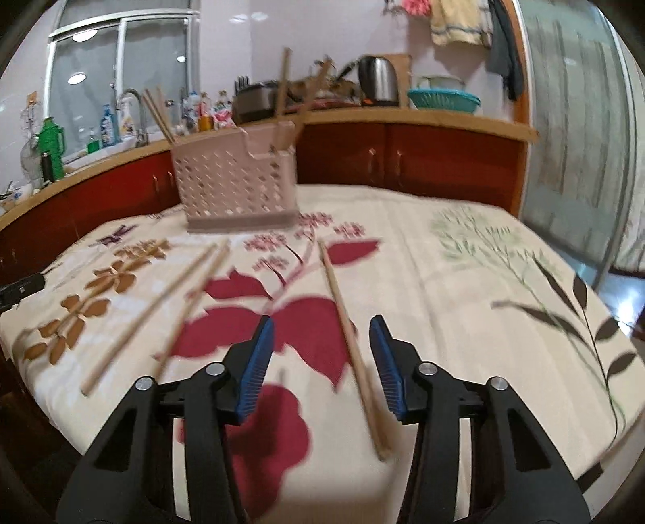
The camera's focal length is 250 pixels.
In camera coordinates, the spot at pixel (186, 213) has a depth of 0.35 m.
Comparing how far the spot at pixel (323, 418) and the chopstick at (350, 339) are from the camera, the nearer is the spot at pixel (323, 418).
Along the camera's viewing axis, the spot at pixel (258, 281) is 0.24 m out.
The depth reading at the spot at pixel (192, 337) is 0.17 m.
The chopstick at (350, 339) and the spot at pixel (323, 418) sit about 0.06 m from each other.
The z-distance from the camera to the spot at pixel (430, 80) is 0.72 m.
